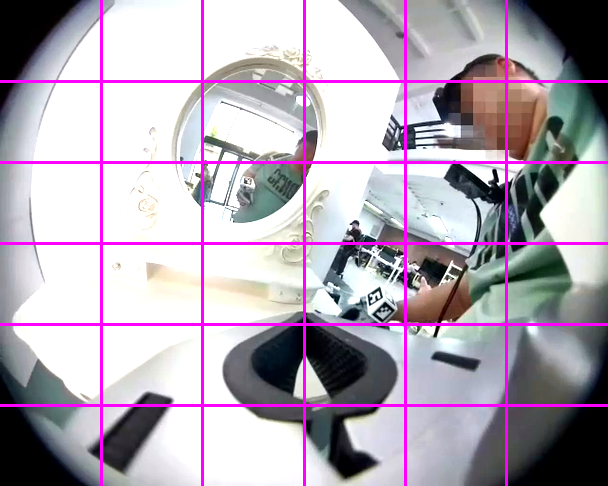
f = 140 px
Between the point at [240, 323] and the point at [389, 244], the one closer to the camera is the point at [240, 323].
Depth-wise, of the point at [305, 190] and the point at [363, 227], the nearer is the point at [305, 190].
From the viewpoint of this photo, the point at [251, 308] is 39 centimeters away.
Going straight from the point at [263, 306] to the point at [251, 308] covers 4 centimeters.
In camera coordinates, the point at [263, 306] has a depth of 43 centimeters.
